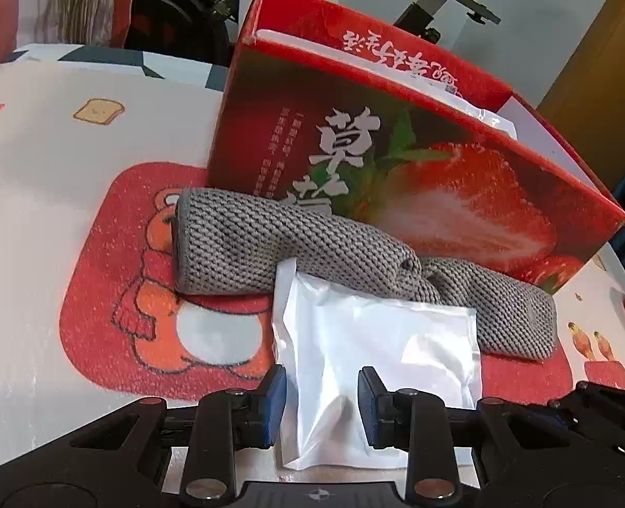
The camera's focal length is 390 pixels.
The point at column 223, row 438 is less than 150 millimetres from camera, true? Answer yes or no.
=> yes
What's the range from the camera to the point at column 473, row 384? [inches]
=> roughly 8.6 inches
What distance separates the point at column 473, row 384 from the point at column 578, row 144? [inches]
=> roughly 29.5 inches
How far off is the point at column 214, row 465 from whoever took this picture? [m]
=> roughly 0.062 metres
